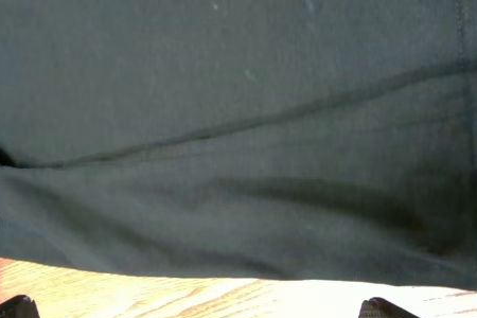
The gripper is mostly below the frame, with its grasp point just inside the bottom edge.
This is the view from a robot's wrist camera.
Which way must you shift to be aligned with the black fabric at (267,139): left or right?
Pretty sure it's right.
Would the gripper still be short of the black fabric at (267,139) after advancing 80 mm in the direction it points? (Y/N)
Y
